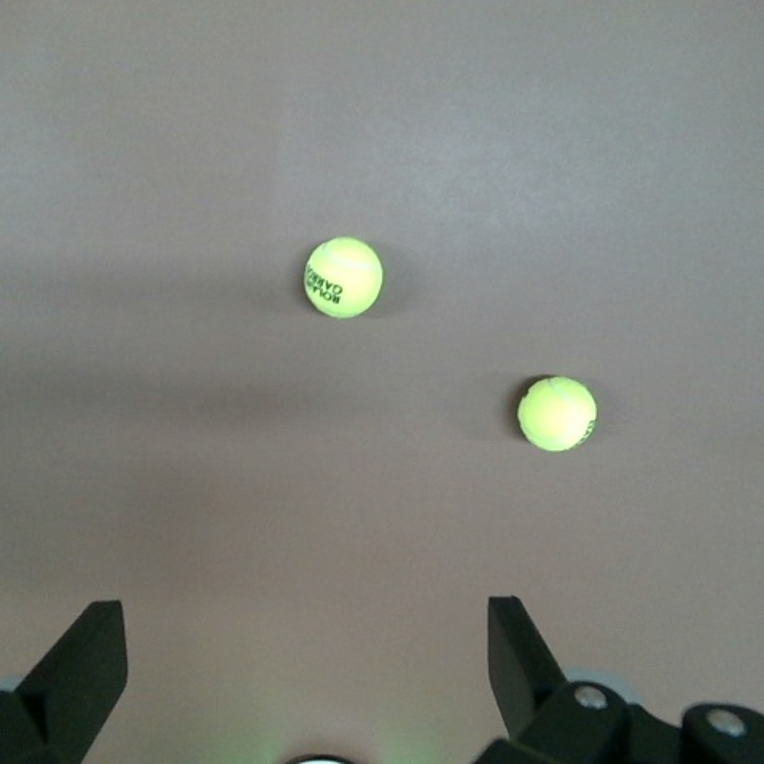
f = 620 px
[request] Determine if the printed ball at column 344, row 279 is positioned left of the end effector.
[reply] nope
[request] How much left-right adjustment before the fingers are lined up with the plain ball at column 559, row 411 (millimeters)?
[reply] 200 mm to the right
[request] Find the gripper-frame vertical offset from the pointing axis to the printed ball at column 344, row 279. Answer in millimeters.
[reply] 106 mm up
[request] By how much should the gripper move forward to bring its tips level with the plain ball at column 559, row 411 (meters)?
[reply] 0.375 m
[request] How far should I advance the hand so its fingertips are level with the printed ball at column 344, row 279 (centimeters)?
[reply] 36.2 cm
